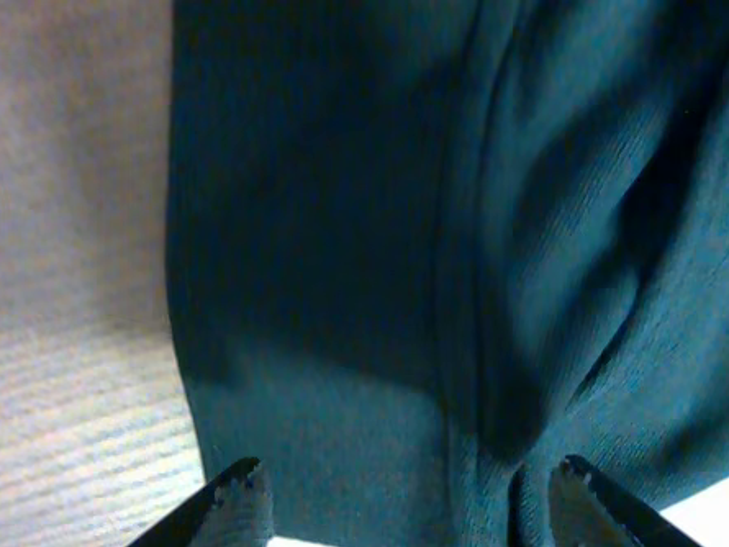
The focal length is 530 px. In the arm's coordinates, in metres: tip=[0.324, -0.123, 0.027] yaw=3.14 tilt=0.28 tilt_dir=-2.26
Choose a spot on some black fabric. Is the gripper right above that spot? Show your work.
Black fabric: at (551, 215)
Spot straight below the gripper: (381, 398)
Error right in the image ≈ 0.039 m
Error up in the image ≈ 0.044 m
Image right, in the arm's axes = (cos(yaw), sin(yaw)) = (cos(3.14), sin(3.14)) = (-1.000, 0.002)
Image up, in the arm's axes = (-sin(yaw), cos(yaw)) = (-0.002, -1.000)
Move = error right · image right + error up · image up = 0.039 · (-1.000, 0.002) + 0.044 · (-0.002, -1.000) = (-0.039, -0.044) m
Goal = tip + move = (0.324, -0.123) + (-0.039, -0.044) = (0.285, -0.167) m
Distance to move = √((-0.039)² + (-0.044)²) = 0.059 m
Lined up (within 0.02 m)? 0.059 ≥ 0.02, so no
